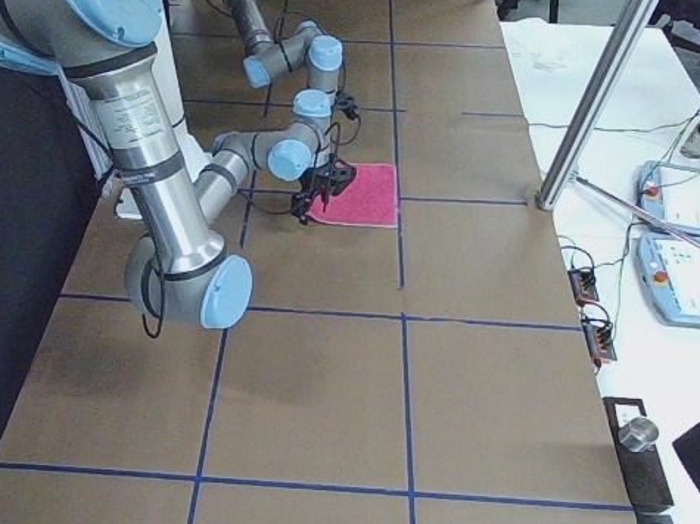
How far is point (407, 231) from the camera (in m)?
1.390
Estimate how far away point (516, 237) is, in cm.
137.6
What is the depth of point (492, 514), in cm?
98.1
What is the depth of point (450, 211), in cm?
143.8
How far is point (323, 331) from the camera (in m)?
1.213
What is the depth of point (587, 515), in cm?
98.0
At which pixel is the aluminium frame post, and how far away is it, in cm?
(613, 78), 112.3 cm
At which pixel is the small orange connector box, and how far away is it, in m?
(582, 280), 1.380 m
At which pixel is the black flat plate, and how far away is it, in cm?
(644, 473), 106.6 cm
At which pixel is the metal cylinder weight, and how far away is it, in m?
(637, 434), 1.077 m
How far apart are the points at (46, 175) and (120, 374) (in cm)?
58.1
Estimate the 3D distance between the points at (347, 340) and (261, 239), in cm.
36.9
